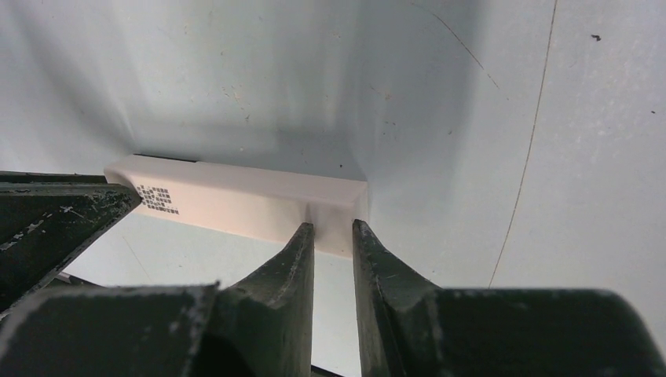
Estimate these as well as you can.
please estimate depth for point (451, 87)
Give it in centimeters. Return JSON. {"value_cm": 12.4}
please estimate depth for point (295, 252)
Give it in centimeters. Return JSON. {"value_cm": 10.4}
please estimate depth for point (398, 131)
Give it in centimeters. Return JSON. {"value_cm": 14.0}
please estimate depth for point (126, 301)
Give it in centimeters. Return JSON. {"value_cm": 3.4}
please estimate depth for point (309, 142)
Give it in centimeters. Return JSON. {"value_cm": 15.8}
